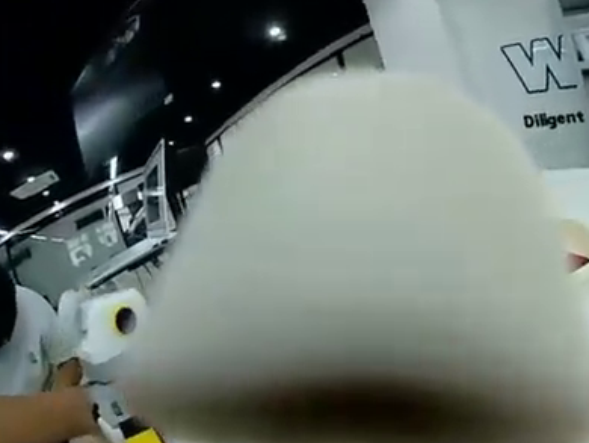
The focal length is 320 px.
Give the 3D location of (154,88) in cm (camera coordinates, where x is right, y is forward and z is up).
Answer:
(-193.0, 370.2, 178.2)

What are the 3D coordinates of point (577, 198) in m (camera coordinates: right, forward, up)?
(0.560, 0.454, 0.069)

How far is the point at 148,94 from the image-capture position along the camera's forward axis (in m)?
3.78

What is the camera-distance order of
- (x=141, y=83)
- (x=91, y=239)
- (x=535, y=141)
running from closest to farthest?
(x=535, y=141), (x=141, y=83), (x=91, y=239)

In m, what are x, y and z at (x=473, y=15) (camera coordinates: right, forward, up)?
(1.356, 1.974, 1.828)

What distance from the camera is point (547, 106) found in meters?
1.77

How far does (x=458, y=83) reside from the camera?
2089 millimetres

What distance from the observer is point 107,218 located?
5.61 m

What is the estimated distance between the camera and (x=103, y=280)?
2.104ft

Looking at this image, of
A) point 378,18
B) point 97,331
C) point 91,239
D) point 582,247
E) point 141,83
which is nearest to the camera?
point 97,331

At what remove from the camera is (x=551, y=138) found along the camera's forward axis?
181.1cm

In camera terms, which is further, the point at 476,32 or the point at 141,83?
the point at 141,83

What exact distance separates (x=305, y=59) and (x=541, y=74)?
10.029 feet

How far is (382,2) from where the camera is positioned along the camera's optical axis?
91.31 inches

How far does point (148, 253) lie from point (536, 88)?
8.780 feet

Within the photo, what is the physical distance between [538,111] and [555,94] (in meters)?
0.21

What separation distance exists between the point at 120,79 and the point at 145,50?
21.49 inches

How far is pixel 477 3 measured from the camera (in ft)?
6.22

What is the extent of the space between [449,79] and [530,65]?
0.70 meters

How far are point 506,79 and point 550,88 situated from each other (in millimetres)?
374

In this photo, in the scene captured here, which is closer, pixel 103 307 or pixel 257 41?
pixel 103 307

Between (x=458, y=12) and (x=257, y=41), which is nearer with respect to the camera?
(x=458, y=12)

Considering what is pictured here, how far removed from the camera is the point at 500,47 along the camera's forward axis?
1903mm
